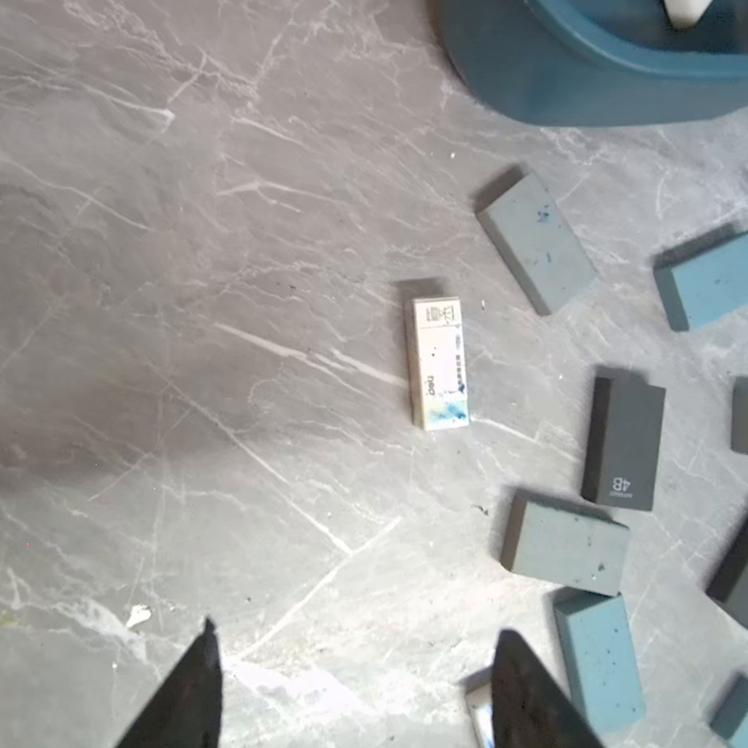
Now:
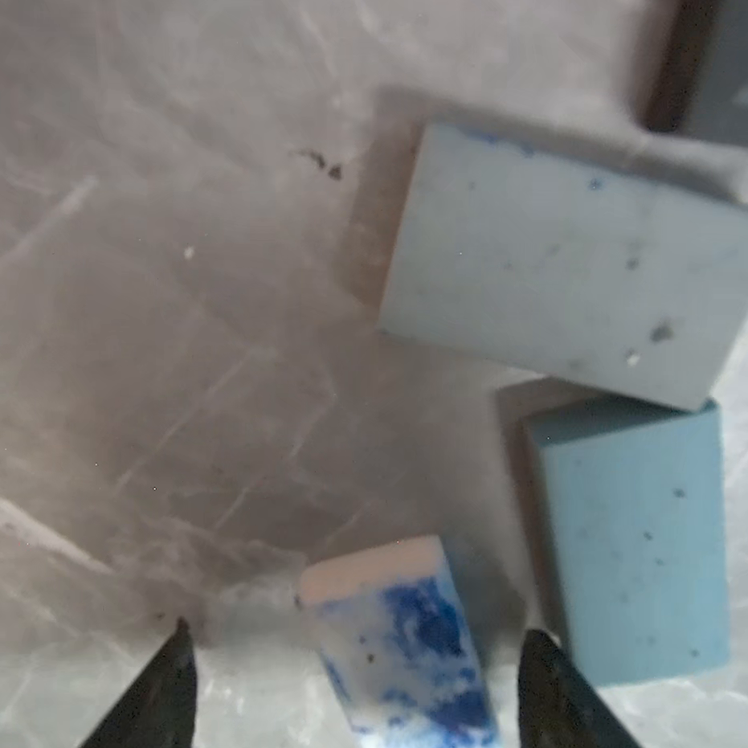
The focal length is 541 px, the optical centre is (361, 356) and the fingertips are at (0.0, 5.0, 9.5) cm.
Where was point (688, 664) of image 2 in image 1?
[632, 716]
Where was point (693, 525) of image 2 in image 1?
[623, 645]
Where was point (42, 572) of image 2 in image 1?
[335, 718]
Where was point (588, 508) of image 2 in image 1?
[586, 641]
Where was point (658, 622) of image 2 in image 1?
[618, 695]
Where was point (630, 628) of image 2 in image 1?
[608, 699]
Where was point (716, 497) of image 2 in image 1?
[628, 632]
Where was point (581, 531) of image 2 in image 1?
[585, 652]
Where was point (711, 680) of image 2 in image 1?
[642, 733]
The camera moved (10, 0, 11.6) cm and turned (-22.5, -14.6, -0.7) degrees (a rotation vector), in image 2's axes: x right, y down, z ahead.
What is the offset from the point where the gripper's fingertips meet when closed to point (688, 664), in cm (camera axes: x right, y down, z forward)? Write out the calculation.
Same point in image 1: (632, 716)
Lens distortion: small, but non-square pixels can throw off triangulation
Depth: about 8.7 cm
Right of the camera: about 5.3 cm
Down from the camera: about 4.7 cm
Offset = (right, down, depth) - fingertips = (5.3, 4.7, 8.7) - (0.0, 5.0, 9.5) = (5.3, -0.3, -0.8) cm
Would closing now pinch that exact spot? no
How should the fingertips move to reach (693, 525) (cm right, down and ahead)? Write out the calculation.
Same point in image 1: (623, 645)
Lens distortion: small, but non-square pixels can throw off triangulation
Depth: about 7.8 cm
Right of the camera = (x - centre x) * depth / focal length = (693 - 361) * 7.8 / 541 = 4.8 cm
Down from the camera = (y - centre y) * depth / focal length = (525 - 356) * 7.8 / 541 = 2.4 cm
Offset = (right, down, depth) - fingertips = (4.8, 2.4, 7.8) - (0.0, 5.0, 9.5) = (4.8, -2.6, -1.7) cm
Would closing now pinch that exact spot? no
